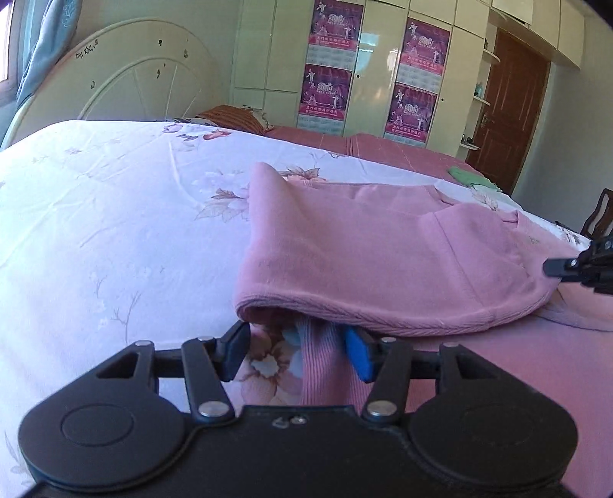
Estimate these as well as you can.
**Which would the camera see as farther away: the floral white bedsheet at [115, 215] or the point at [474, 438]?**
floral white bedsheet at [115, 215]

**What distance is the point at [173, 78] from the camera at? [centimeters]**
111.4

**Find the depth of the point at [212, 348]. [centimeters]**
10.0

**From the point at [187, 40], how far is the floral white bedsheet at [115, 215]? [centimeters]**
148.5

**how far behind the point at [187, 40], depth-wise, is the point at [529, 144]? [centimeters]**
121.7

